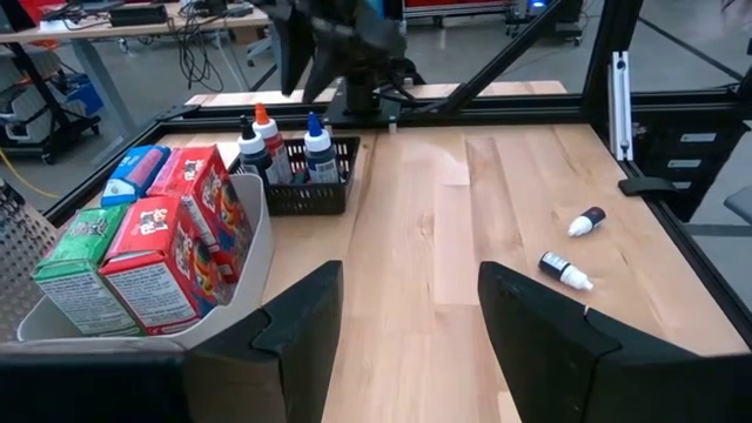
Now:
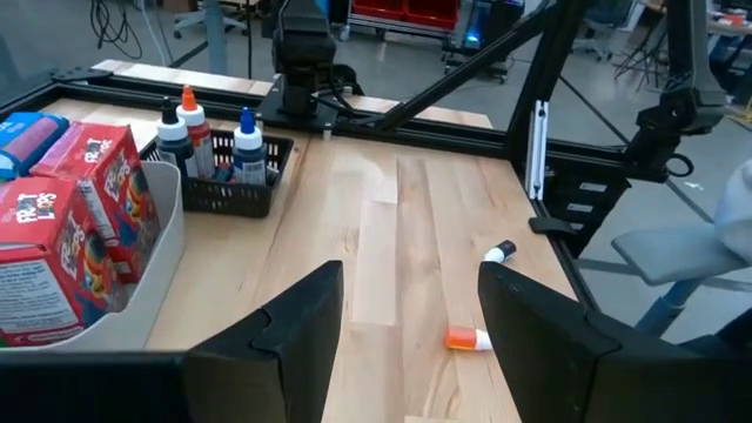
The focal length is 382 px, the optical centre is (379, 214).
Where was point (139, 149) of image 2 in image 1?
[227, 165]
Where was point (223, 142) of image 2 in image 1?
[297, 150]
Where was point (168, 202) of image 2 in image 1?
[256, 209]
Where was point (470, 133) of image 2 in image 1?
[541, 102]
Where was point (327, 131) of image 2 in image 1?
[392, 124]
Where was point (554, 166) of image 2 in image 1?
[645, 121]
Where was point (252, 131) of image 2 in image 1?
[319, 133]
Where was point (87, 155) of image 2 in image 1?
[186, 174]
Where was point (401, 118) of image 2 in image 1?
[464, 99]
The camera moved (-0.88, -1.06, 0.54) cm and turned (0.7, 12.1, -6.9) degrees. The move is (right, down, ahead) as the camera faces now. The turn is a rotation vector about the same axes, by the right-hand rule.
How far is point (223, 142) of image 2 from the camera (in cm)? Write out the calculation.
In image 1: (297, 150)
Lens distortion: small
Without the rotation = (297, 150) rotated by (-0.7, -12.1, 6.9) degrees = (217, 135)
Shift in y = 135 - 142 = -7 px, too small to triangulate
Depth by eye ≈ 47.4 cm
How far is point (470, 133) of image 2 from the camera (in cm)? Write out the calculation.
In image 1: (541, 102)
Lens distortion: small
Without the rotation = (541, 102) rotated by (-0.7, -12.1, 6.9) degrees = (463, 128)
Shift in x = 463 - 470 = -7 px, too small to triangulate
Depth by eye ≈ 66.6 cm
